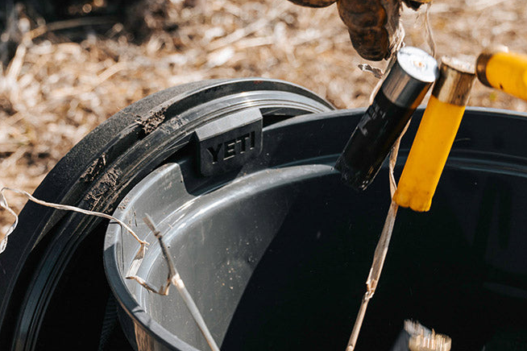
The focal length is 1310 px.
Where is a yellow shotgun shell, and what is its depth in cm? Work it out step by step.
Location: (435, 135)
Endpoints: (410, 208), (462, 63)
Size in the image = √((462 − 410)² + (208 − 63)²) = 154 px
Physical size ≈ 7.0 cm
Distance = focal length × physical size / size in the image = 1310 × 7.0 / 154 = 59.5 cm
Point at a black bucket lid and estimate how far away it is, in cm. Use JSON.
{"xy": [76, 286], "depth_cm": 69.7}
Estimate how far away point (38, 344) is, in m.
0.687
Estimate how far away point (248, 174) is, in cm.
72.5
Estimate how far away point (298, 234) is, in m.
0.744
